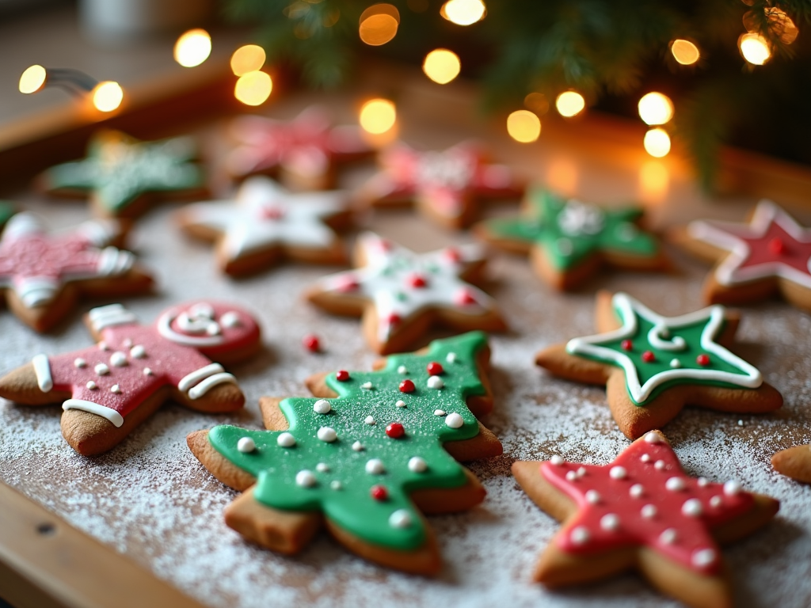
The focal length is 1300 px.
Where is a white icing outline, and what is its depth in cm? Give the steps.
Position in the image: (660, 324)
Edges: (571, 340), (759, 372)
Size in pixels = √((759 - 571)² + (372 - 340)²) = 191 px
Physical size ≈ 6.2 cm
Distance = focal length · physical size / size in pixels = 1300 · 6.2 / 191 = 42.2 cm
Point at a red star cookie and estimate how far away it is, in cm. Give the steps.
Position in the image: (439, 182)
Edges: (369, 180), (521, 188)
Size in pixels = √((521 - 369)² + (188 - 180)²) = 152 px
Physical size ≈ 6.1 cm
Distance = focal length · physical size / size in pixels = 1300 · 6.1 / 152 = 52.2 cm
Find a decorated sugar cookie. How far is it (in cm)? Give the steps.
Position in the image: (363, 457)
Edges: (226, 510), (492, 405)
Size in pixels = √((492 - 226)² + (510 - 405)²) = 286 px
Physical size ≈ 8.2 cm
Distance = focal length · physical size / size in pixels = 1300 · 8.2 / 286 = 37.3 cm
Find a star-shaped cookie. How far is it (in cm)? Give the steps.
Position in the image: (662, 365)
Edges: (542, 350), (781, 397)
Size in pixels = √((781 - 542)² + (397 - 350)²) = 244 px
Physical size ≈ 7.8 cm
Distance = focal length · physical size / size in pixels = 1300 · 7.8 / 244 = 41.6 cm
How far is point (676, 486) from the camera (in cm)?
36.6
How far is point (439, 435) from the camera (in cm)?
38.4
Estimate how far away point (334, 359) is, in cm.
43.2
